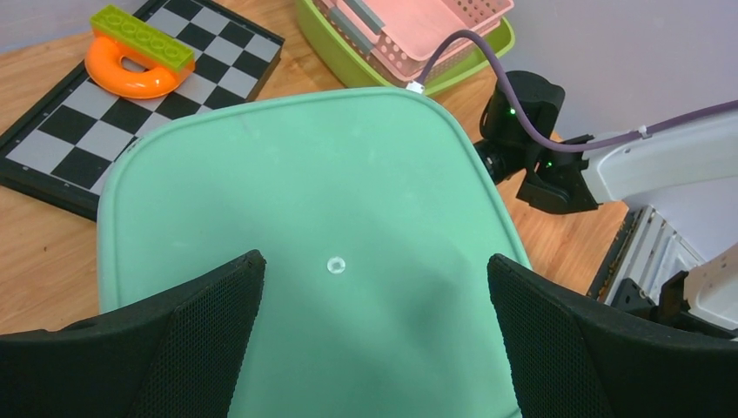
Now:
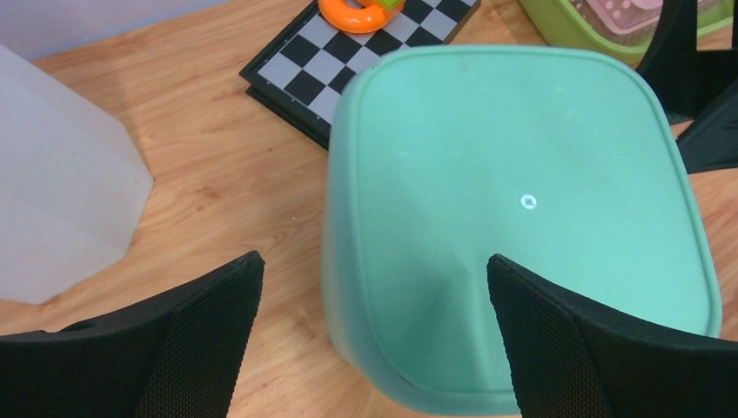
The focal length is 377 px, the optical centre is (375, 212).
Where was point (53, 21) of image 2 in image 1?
out of view
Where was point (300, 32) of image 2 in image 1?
[66, 102]
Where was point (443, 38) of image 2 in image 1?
[245, 96]
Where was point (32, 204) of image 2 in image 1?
out of view
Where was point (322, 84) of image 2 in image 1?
[106, 160]
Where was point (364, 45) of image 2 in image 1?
[154, 111]
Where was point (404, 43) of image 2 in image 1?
[202, 104]
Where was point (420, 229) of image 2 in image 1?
hidden
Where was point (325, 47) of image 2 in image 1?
[104, 117]
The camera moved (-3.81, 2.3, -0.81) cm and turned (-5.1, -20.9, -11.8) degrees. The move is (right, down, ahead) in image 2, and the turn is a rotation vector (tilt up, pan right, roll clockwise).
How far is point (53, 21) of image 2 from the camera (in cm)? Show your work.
In image 1: out of view, so can't triangulate
Estimated depth ≈ 41.4 cm
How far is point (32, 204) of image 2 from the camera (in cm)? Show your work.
In image 1: out of view, so can't triangulate
Estimated depth ≈ 27.4 cm
